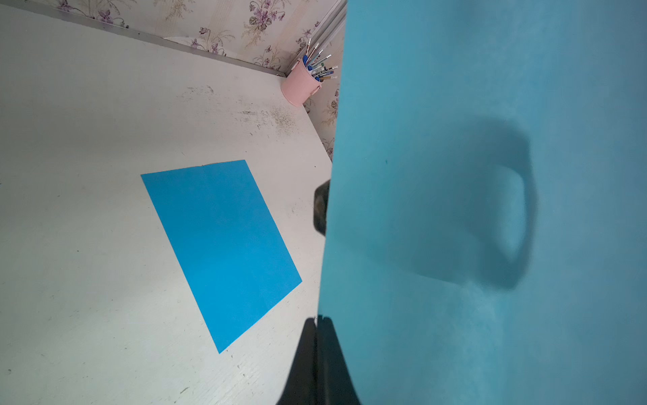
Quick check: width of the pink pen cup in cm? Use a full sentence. The span of the pink pen cup from edge to edge is 11.0 centimeters.
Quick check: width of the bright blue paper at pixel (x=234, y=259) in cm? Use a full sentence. The span of the bright blue paper at pixel (x=234, y=259) from edge to edge is 20.1 centimeters.
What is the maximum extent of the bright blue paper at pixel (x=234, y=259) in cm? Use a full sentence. The span of the bright blue paper at pixel (x=234, y=259) along its longest direction is 29.8 centimeters.
